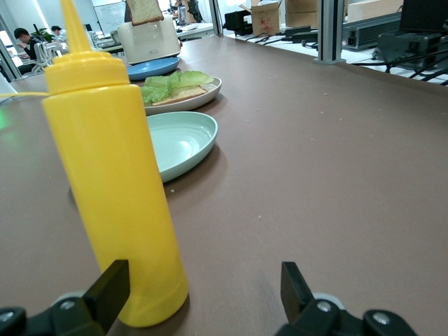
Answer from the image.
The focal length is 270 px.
Taken left-right from the claw, the yellow squeeze bottle at [94, 108] is located 46 mm left.
The lateral correction needed for the mint-green plate at [183, 136] is to the left.
The yellow squeeze bottle at [94, 108] lies at roughly 115 mm from the camera.
To be aimed dead at the mint-green plate at [183, 136], I should move in my camera view up.
